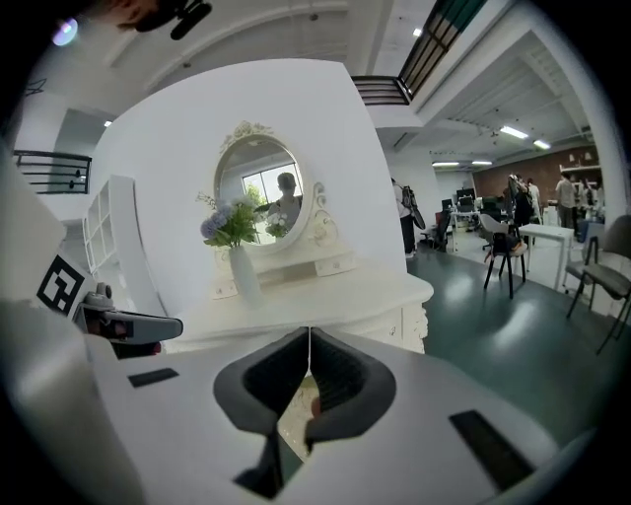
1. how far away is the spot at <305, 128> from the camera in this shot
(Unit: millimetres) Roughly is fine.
about 605 mm
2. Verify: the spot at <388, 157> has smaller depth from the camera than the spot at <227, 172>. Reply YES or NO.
NO
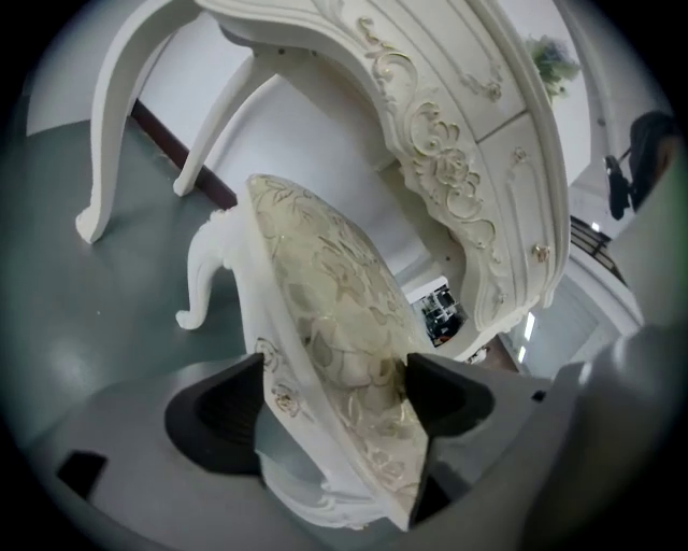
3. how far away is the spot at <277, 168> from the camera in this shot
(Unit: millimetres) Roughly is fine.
about 493 mm
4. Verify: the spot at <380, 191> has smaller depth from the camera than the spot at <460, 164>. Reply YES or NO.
NO
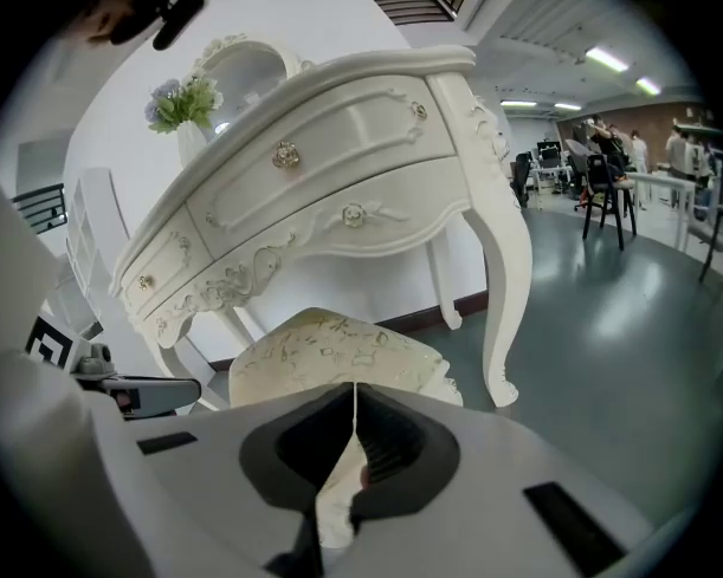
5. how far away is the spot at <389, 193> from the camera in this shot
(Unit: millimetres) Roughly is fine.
about 184 mm
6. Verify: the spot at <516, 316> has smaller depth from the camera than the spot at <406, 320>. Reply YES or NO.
YES
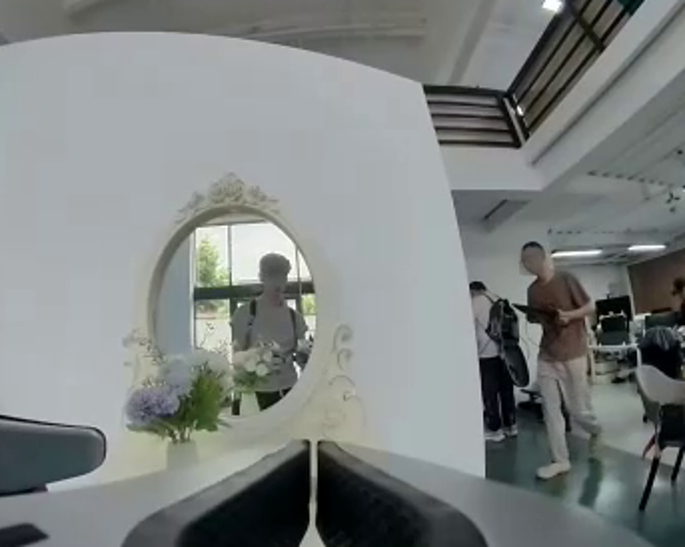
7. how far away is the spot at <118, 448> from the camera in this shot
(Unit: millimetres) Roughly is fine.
about 587 mm
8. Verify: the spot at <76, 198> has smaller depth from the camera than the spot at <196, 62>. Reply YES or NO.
YES
